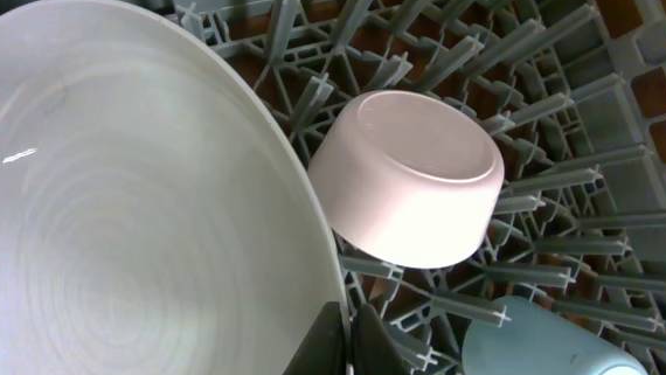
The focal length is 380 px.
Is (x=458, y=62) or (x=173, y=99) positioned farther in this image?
(x=458, y=62)

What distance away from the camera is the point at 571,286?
320mm

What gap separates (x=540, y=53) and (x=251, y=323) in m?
0.339

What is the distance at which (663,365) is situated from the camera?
34.1 centimetres

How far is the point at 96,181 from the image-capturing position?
0.136 meters

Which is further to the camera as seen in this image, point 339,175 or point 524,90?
point 524,90

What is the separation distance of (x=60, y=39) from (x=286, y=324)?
0.112 meters

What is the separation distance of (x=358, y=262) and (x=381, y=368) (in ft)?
0.672

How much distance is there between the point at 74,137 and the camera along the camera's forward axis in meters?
0.132

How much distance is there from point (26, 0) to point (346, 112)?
181mm

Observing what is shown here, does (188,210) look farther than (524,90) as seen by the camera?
No

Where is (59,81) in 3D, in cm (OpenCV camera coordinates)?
(-8.9, -3.5, 12.4)

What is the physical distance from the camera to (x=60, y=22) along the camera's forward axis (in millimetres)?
112

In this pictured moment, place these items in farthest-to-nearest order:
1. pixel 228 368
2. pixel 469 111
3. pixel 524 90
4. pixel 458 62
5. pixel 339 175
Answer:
1. pixel 524 90
2. pixel 469 111
3. pixel 458 62
4. pixel 339 175
5. pixel 228 368

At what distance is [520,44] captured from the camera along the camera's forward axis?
0.863 feet

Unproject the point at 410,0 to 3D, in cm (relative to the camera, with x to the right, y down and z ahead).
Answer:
(5.7, -13.6, 27.1)

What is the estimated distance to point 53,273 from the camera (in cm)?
14.5

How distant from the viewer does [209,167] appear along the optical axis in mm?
123

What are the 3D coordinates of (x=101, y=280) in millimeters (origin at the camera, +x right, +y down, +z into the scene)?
(-87, 35, 144)

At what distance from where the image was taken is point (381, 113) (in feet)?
0.698

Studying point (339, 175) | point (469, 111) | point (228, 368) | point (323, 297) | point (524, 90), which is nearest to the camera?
point (323, 297)

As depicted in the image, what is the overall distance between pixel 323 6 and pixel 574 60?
225 millimetres

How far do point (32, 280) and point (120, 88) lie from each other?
8.5 cm
